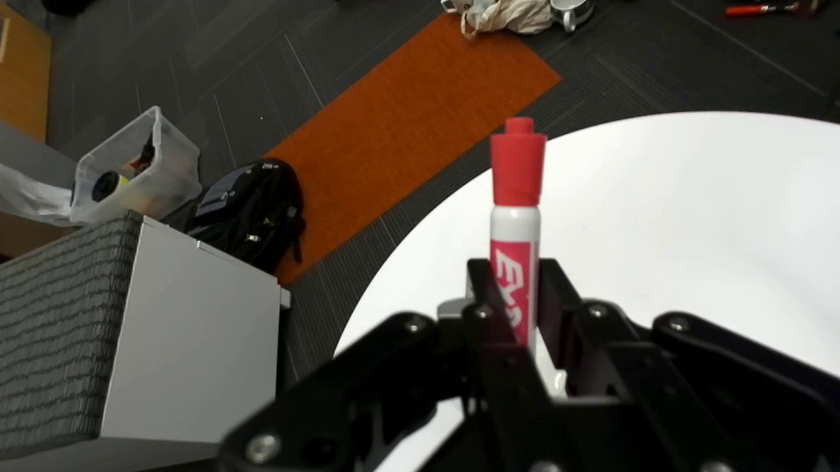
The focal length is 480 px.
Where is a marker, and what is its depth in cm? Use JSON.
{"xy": [517, 146], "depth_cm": 14.9}
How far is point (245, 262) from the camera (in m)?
1.464
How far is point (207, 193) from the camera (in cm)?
163.3
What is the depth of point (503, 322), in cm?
12.3
